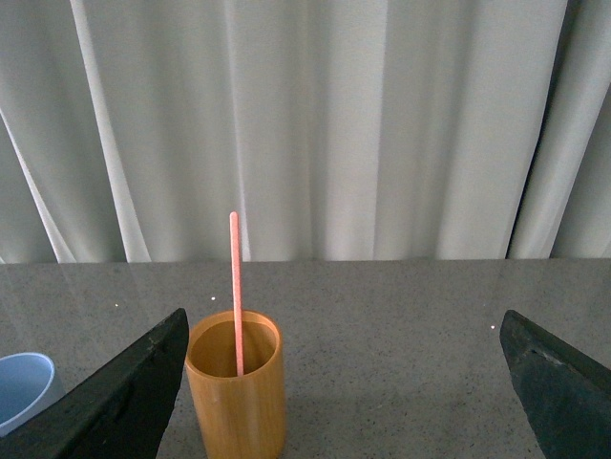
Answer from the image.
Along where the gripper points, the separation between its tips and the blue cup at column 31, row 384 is 14.5 centimeters.
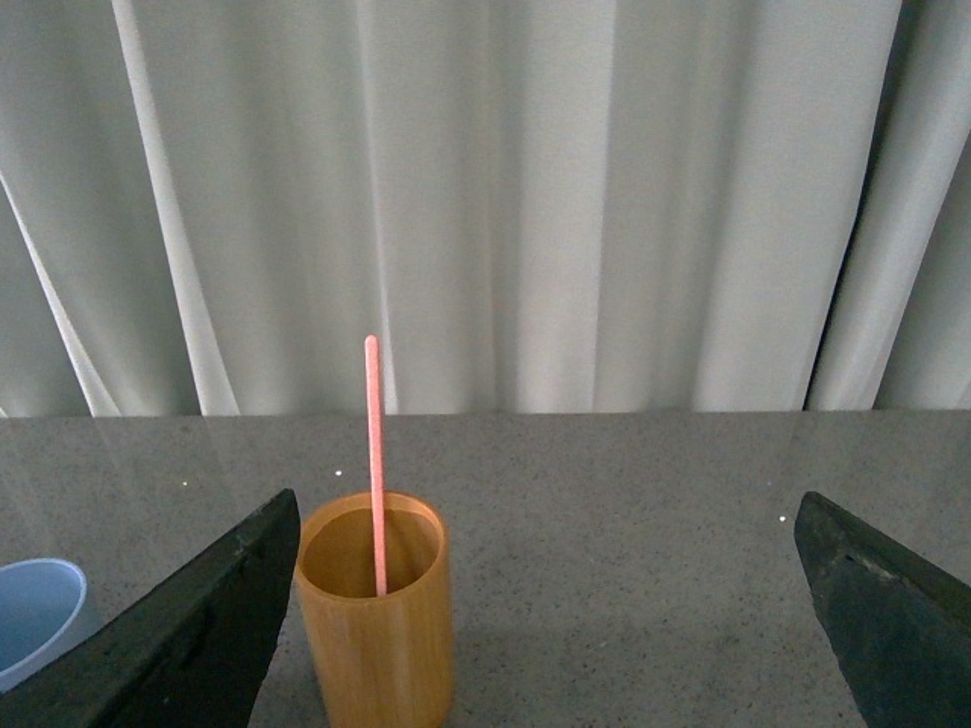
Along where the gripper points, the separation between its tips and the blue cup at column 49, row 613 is 14.4 centimeters.
